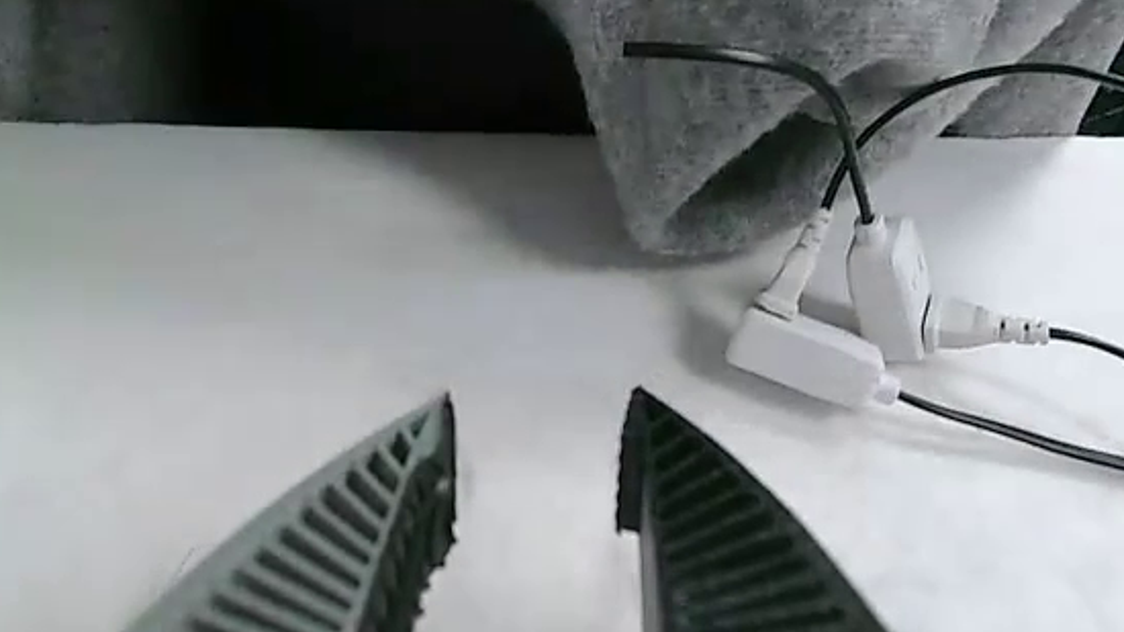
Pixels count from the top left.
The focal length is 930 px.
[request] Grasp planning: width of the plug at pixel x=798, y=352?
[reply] 2.2 centimeters.
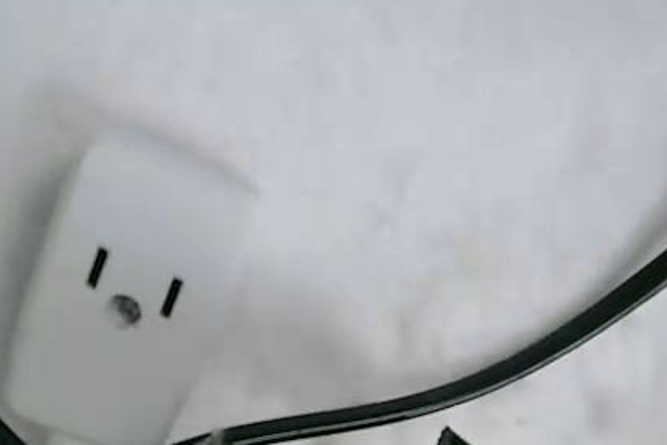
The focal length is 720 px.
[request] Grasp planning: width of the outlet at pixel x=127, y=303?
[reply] 3.0 centimeters.
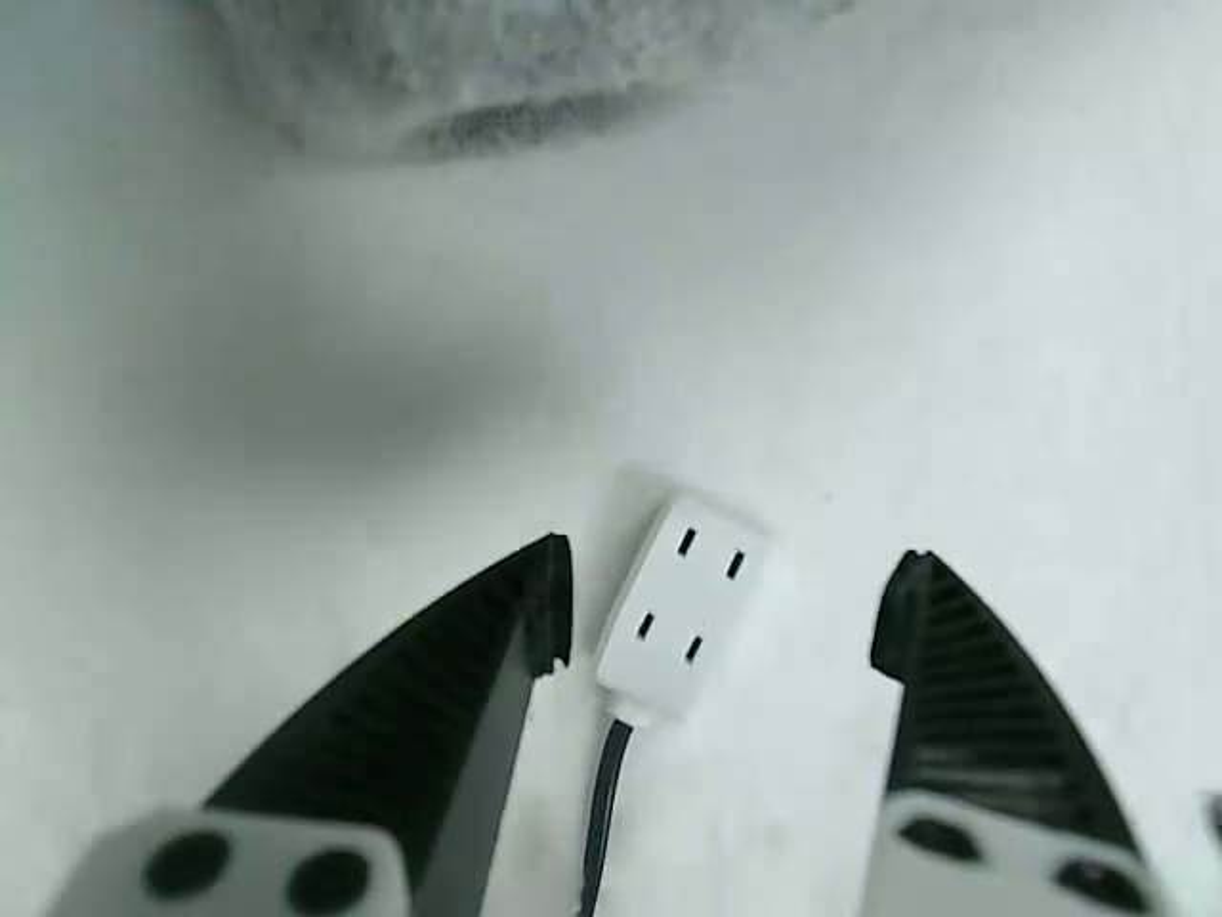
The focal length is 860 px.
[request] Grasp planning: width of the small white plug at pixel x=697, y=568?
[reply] 3.1 centimeters.
